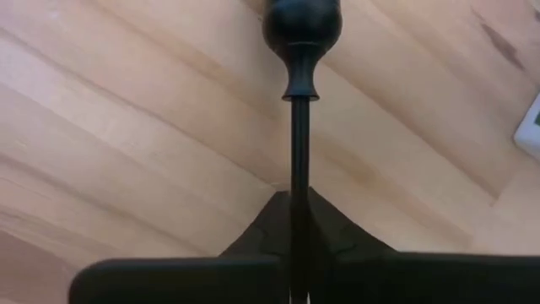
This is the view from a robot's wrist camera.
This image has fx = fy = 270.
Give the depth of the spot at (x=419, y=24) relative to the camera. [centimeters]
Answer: 9.5 centimeters
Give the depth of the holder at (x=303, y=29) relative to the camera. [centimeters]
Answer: 7.5 centimeters
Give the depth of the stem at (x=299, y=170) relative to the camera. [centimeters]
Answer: 8.3 centimeters
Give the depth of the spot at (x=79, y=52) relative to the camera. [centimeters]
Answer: 8.2 centimeters
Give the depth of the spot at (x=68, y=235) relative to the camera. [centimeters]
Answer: 9.0 centimeters
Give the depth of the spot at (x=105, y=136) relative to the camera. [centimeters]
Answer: 8.7 centimeters
